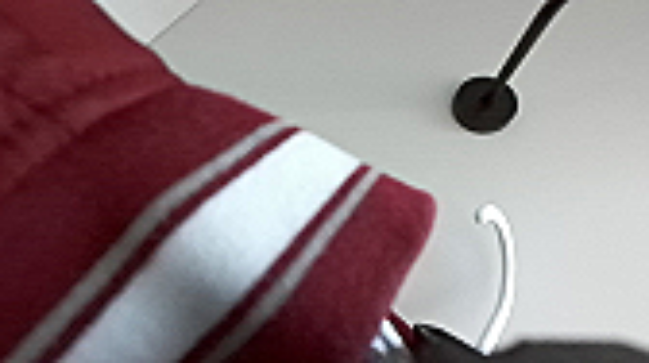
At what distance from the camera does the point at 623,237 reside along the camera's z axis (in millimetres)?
212

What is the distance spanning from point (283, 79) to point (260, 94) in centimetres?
2.2

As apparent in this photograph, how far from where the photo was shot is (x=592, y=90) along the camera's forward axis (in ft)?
0.788

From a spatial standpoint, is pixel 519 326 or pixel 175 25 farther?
pixel 175 25

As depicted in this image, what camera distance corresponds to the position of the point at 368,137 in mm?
248

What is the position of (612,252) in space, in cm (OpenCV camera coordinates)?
(17.9, 3.8, 21.1)

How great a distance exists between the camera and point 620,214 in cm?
21.6

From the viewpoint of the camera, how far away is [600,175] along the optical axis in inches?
8.81

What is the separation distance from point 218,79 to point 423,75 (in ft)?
0.521

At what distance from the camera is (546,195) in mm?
224

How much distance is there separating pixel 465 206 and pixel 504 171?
36mm

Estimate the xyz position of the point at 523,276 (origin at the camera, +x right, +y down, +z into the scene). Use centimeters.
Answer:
(12.6, 5.2, 21.3)

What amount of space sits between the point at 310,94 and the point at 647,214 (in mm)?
233

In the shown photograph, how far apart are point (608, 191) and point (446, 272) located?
4.61 inches

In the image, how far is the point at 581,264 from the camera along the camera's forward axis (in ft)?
0.693

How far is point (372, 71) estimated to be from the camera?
0.862 ft

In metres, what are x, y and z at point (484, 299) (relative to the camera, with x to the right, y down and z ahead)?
(0.102, 0.067, 0.213)

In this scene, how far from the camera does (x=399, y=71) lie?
26.0 cm

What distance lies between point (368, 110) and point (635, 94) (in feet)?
0.595
